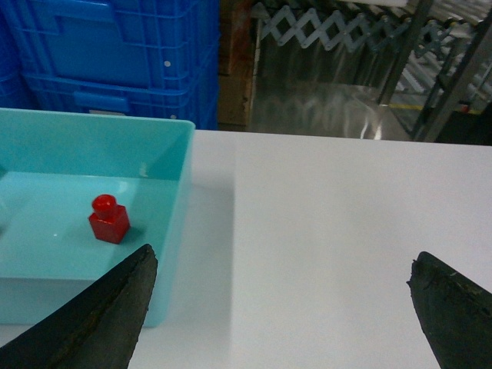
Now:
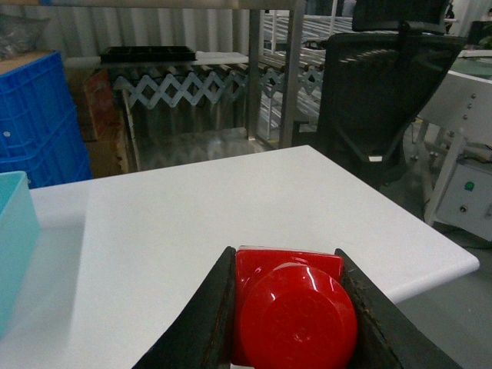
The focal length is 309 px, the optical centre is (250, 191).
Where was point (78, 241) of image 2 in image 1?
[229, 213]
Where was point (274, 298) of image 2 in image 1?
moved
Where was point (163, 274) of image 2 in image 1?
[326, 290]
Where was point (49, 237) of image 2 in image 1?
[199, 199]
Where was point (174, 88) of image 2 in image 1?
[311, 26]
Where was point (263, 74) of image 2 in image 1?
[422, 28]
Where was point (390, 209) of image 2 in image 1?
out of view
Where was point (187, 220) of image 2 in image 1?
[347, 218]
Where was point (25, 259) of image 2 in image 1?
[181, 223]
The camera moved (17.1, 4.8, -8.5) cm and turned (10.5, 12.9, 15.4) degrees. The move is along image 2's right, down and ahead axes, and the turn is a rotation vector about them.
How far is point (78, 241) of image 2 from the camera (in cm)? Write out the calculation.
In image 1: (229, 213)
Lens distortion: small
Without the rotation = (229, 213) rotated by (-10.5, -12.9, -15.4) degrees = (171, 288)
Disparity in x = 171 − 78 = 93 px
Pixels from centre = 171 − 250 = -79 px
Depth = (focal length × move right − pixels from centre × move ahead) / disparity = (309 × 17.1 − (-79) × (-8.5)) / 93 = (5283.9 − 671.5) / 93 = 4612.4 / 93 = 49.6 cm
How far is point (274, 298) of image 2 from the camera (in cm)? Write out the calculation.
In image 1: it moved, so can't triangulate
Depth ≈ 6.9 cm
